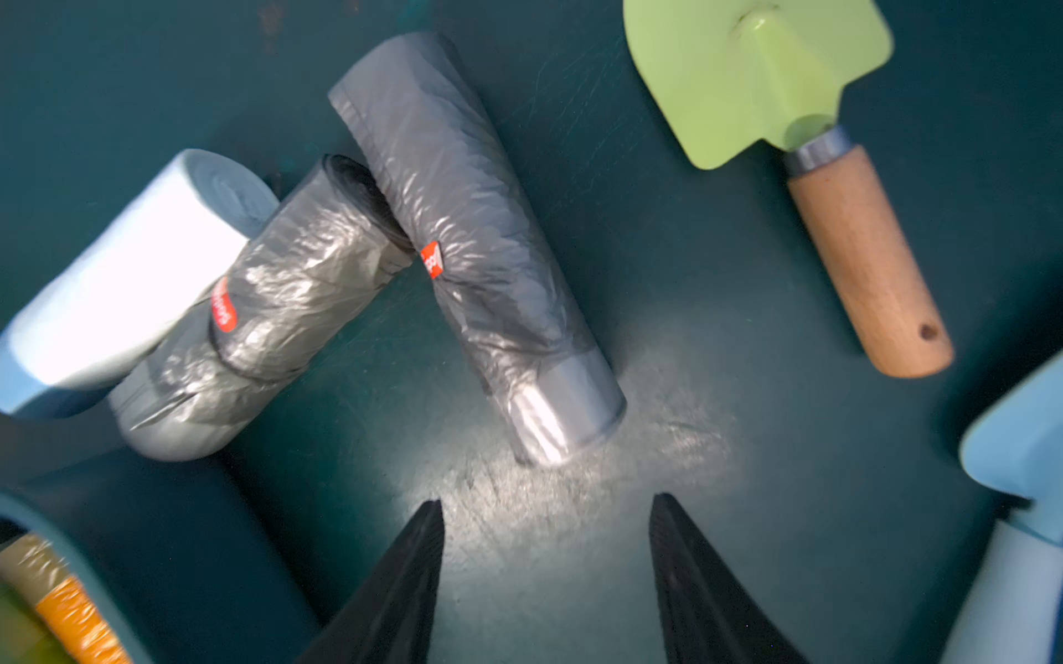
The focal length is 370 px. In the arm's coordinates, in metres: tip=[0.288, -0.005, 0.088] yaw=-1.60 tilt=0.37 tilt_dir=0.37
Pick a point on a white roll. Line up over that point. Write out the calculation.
White roll: at (97, 319)
Where the gripper would land: (560, 455)
Offset right in the picture ≈ -0.201 m
Offset up in the picture ≈ 0.039 m
Picture right, in the arm's axes = (cos(yaw), sin(yaw)) = (cos(-1.60), sin(-1.60)) = (-0.029, -1.000)
Picture up, in the arm's axes = (-sin(yaw), cos(yaw)) = (1.000, -0.029)
Move = offset right * picture right + offset up * picture up = -0.201 * (-0.029, -1.000) + 0.039 * (1.000, -0.029) = (0.045, 0.200) m
Target = tip + move = (0.288, -0.005) + (0.045, 0.200) = (0.333, 0.195) m
Distance to move = sqrt(0.045^2 + 0.200^2) = 0.205 m
Lined up to begin with (within 0.02 m)? 0.205 >= 0.02, so no
